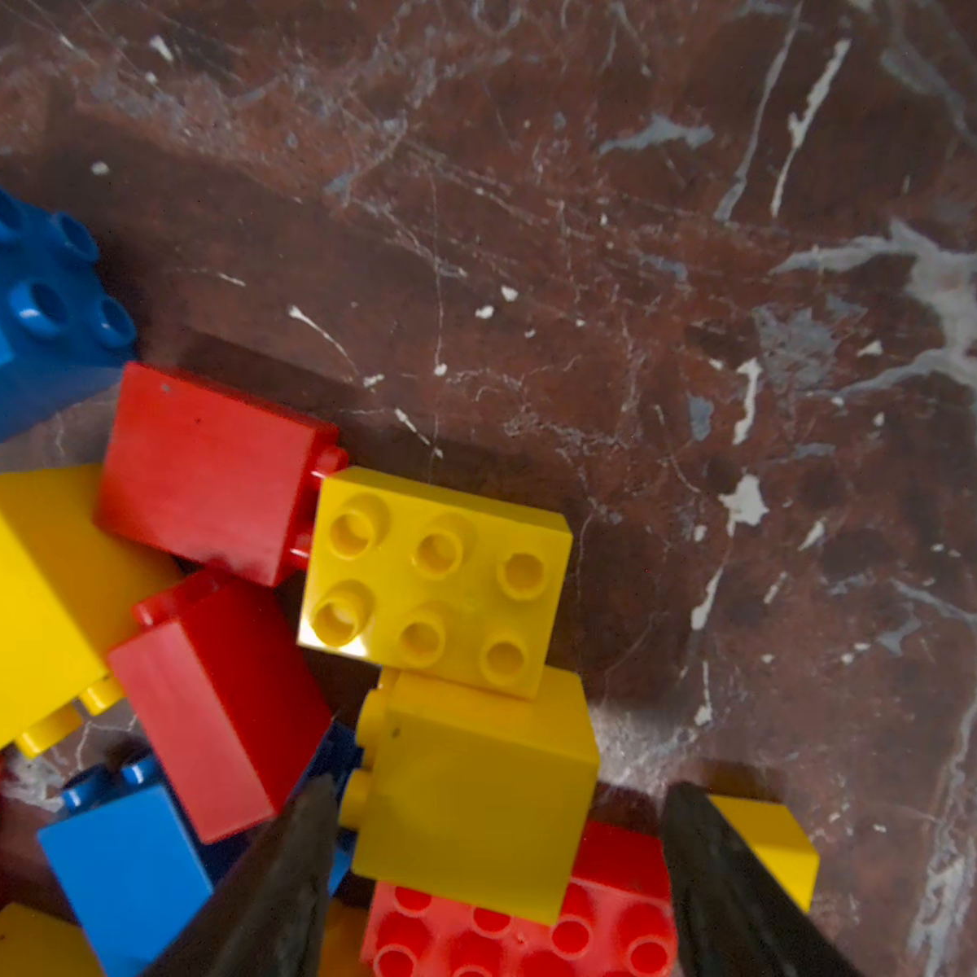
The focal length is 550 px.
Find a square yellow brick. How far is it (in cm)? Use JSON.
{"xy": [473, 795], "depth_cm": 9.5}
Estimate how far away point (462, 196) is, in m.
0.113
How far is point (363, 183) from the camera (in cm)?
11.3
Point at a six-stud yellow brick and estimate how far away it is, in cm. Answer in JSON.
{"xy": [436, 583], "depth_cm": 10.4}
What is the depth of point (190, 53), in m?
0.111
